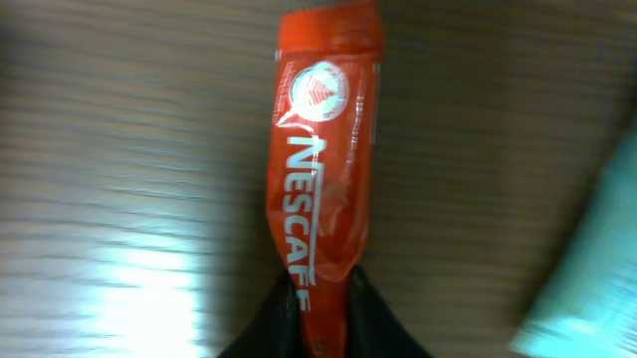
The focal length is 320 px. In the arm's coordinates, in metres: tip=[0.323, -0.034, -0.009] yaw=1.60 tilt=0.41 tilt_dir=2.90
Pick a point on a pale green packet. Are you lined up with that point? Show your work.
Pale green packet: at (580, 324)
Going straight down, the gripper lands at: (314, 296)
Offset right in the image ~ 0.081 m
Offset up in the image ~ -0.010 m
Image right, in the arm's axes = (cos(yaw), sin(yaw)) = (cos(1.60), sin(1.60)) = (-0.029, 1.000)
Image up, in the arm's axes = (-sin(yaw), cos(yaw)) = (-1.000, -0.029)
Move = offset right * image right + offset up * image up = 0.081 * (-0.029, 1.000) + (-0.010) * (-1.000, -0.029) = (0.008, 0.081) m
Goal = tip + move = (0.323, -0.034) + (0.008, 0.081) = (0.331, 0.047) m
Length of the move = sqrt(0.008**2 + 0.081**2) = 0.081 m
Lined up (within 0.02 m)? 0.081 >= 0.02, so no
